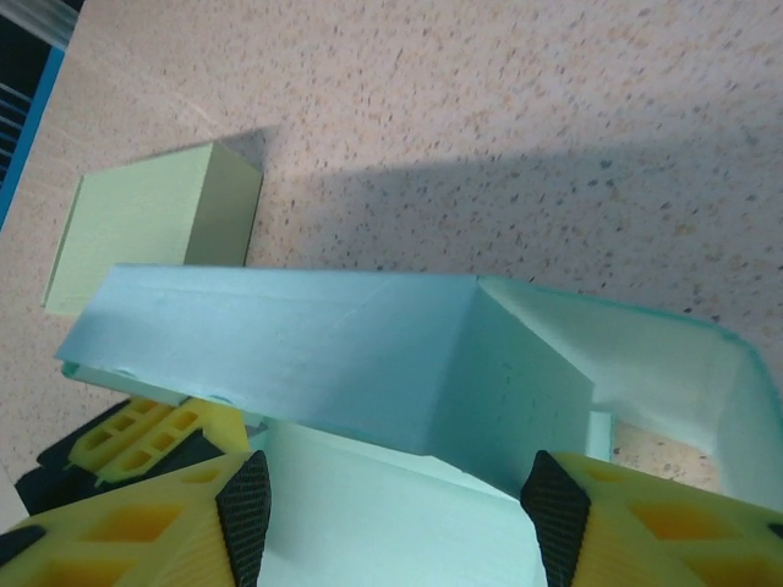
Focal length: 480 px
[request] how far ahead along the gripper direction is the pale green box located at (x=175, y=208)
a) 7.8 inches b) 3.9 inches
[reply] a)
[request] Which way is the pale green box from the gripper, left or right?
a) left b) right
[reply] a)
